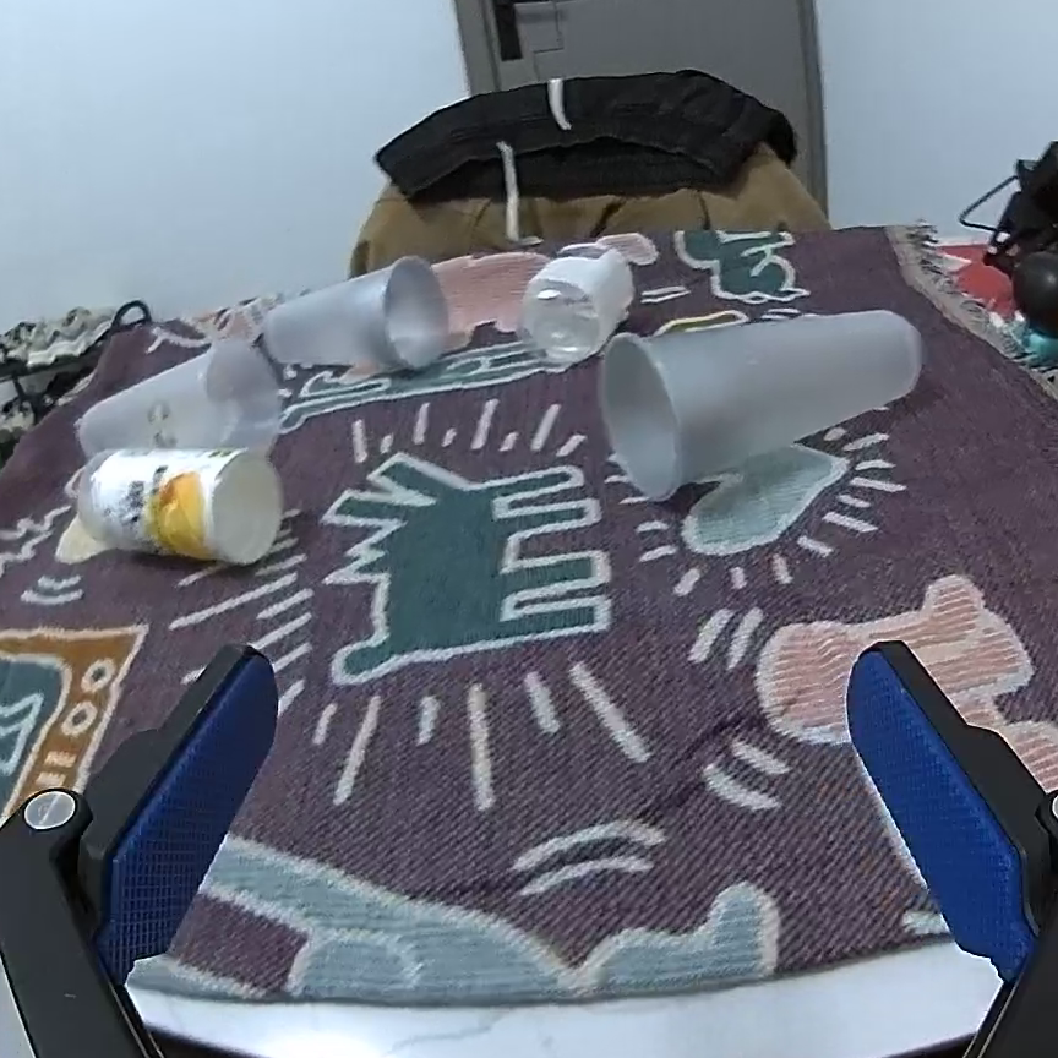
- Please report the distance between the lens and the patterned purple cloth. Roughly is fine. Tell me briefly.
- Looks like 29 cm.
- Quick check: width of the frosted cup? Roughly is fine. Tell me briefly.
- 7 cm wide.
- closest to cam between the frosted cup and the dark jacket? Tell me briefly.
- The frosted cup sits closer.
